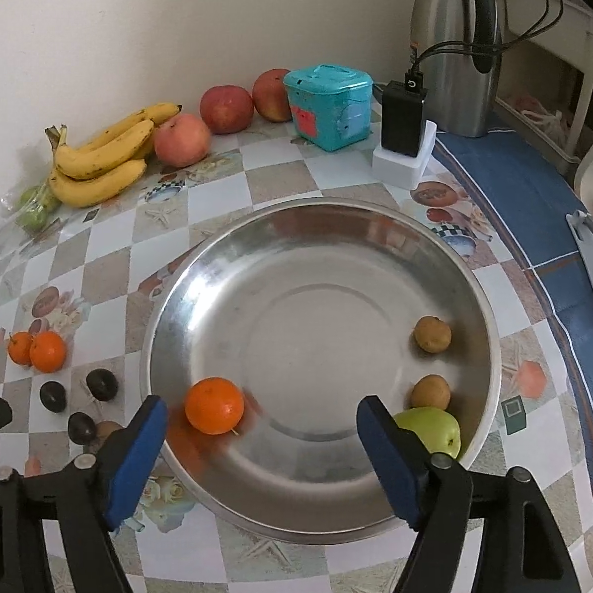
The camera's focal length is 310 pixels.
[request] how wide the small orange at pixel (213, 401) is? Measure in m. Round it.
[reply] 0.04 metres
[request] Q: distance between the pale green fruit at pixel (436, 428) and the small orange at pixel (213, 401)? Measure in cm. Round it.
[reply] 13 centimetres
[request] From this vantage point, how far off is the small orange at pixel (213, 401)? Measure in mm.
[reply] 178 millimetres
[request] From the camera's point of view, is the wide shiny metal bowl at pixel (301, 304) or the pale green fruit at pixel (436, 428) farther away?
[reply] the wide shiny metal bowl
